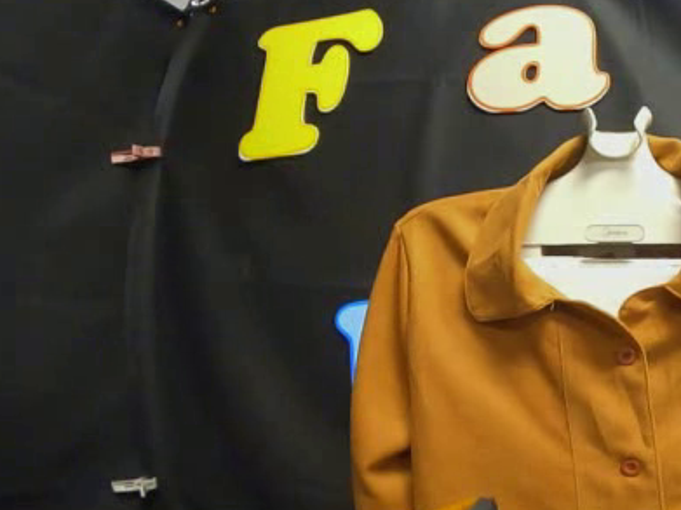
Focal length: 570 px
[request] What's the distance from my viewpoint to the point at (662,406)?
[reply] approximately 34.4 cm
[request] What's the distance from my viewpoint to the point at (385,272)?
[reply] approximately 51.1 cm
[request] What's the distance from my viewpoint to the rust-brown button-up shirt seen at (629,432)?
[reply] approximately 35.0 cm
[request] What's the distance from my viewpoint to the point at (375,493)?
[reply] approximately 45.3 cm
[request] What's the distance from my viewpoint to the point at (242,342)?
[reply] approximately 103.0 cm
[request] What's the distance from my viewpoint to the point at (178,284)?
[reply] approximately 111.2 cm
